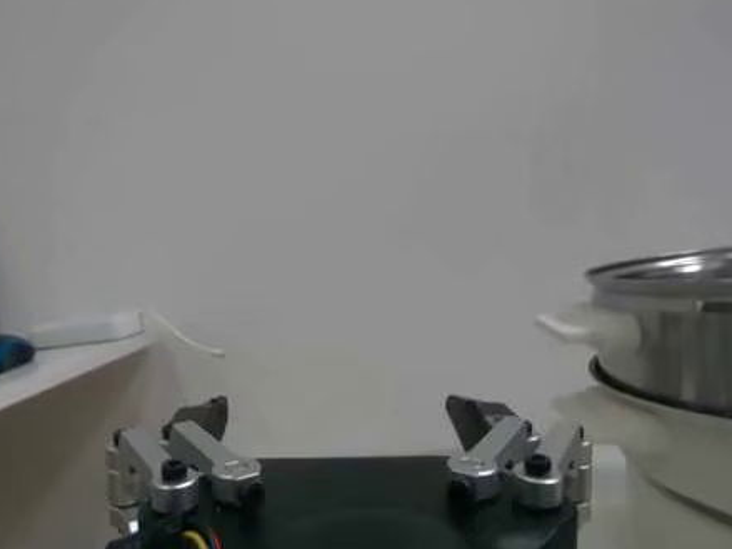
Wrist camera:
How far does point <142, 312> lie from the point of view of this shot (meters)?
I'd say 0.69 m.
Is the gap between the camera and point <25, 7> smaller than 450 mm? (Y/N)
N
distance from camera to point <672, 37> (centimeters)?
Close to 63 cm.
